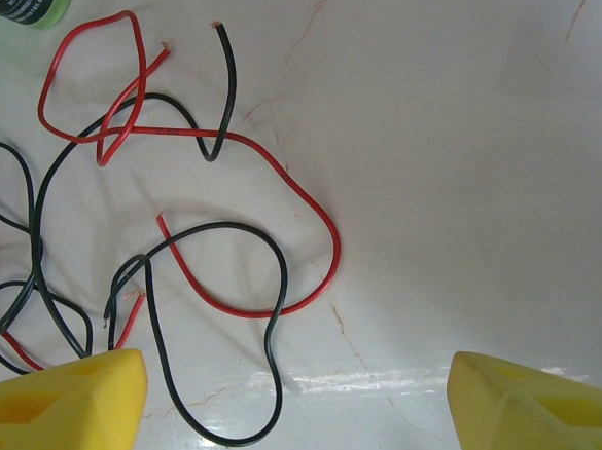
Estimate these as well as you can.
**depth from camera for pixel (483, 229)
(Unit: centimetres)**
16.7

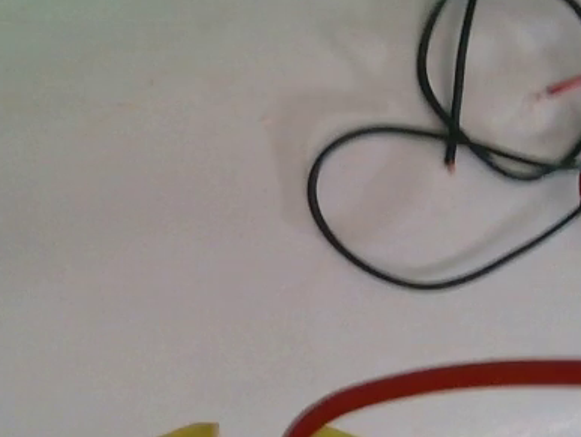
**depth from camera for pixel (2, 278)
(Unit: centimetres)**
20.2

